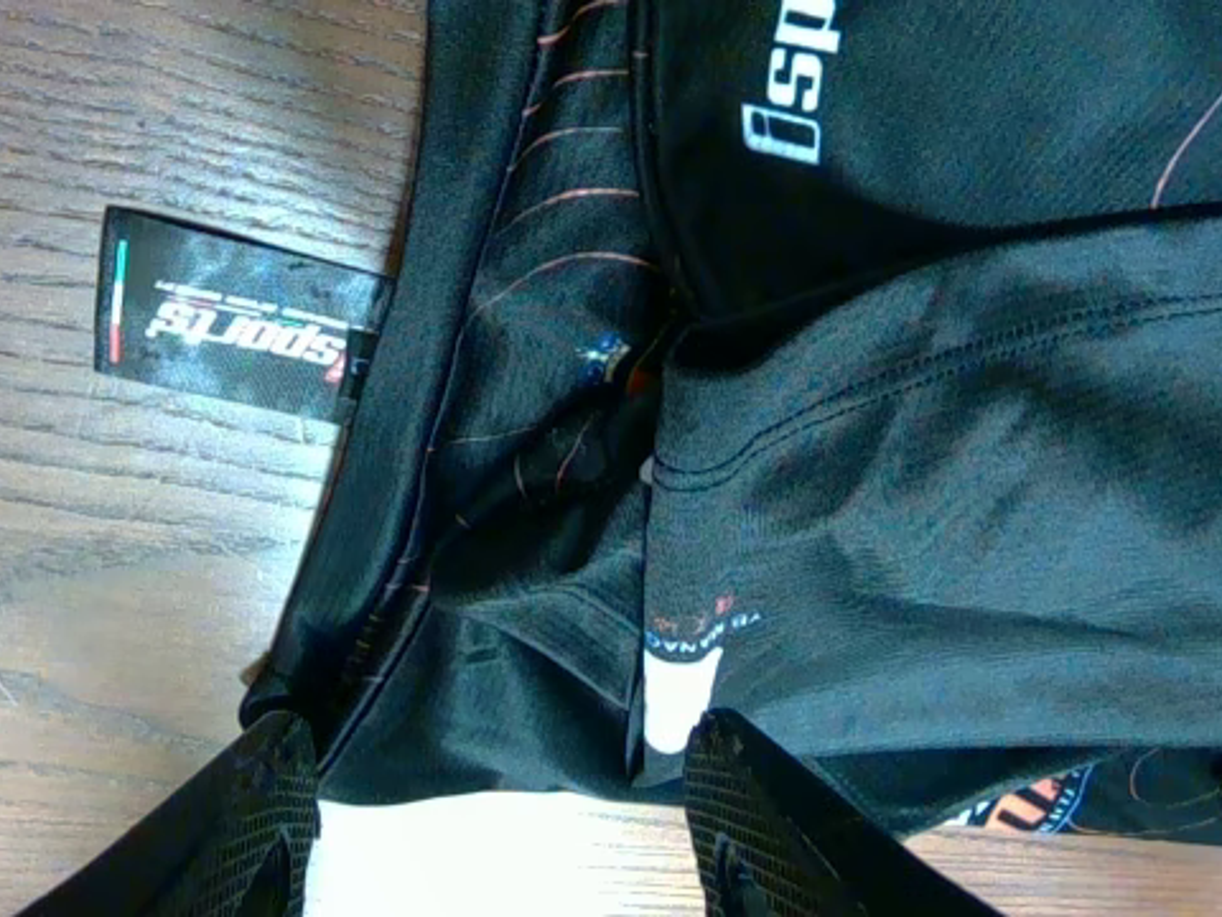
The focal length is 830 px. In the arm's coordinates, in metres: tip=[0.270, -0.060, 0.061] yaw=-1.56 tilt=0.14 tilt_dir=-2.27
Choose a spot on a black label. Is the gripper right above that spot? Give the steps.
Black label: at (232, 317)
Where the gripper would land: (461, 446)
Offset right in the picture: about -0.039 m
Offset up in the picture: about 0.024 m
Picture right, in the arm's axes = (cos(yaw), sin(yaw)) = (cos(-1.56), sin(-1.56)) = (0.011, -1.000)
Picture up, in the arm's axes = (-sin(yaw), cos(yaw)) = (1.000, 0.011)
Move = offset right * picture right + offset up * picture up = -0.039 * (0.011, -1.000) + 0.024 * (1.000, 0.011) = (0.024, 0.039) m
Goal = tip + move = (0.270, -0.060) + (0.024, 0.039) = (0.294, -0.021) m
Distance to move = sqrt(0.024^2 + 0.039^2) = 0.046 m
Lined up (within 0.02 m)? 0.046 >= 0.02, so no
